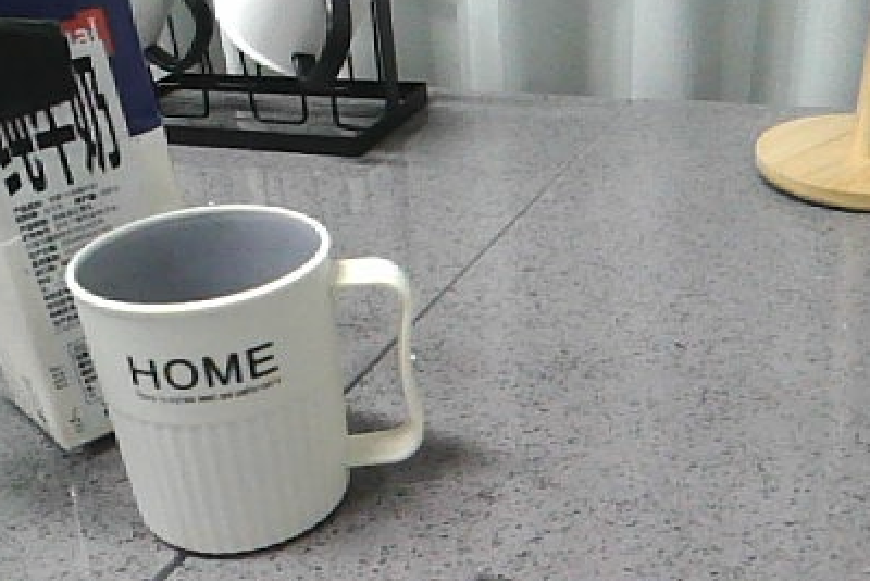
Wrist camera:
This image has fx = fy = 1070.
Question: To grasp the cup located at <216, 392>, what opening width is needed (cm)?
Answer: 10.3 cm

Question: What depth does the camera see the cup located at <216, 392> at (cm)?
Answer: 32.8 cm

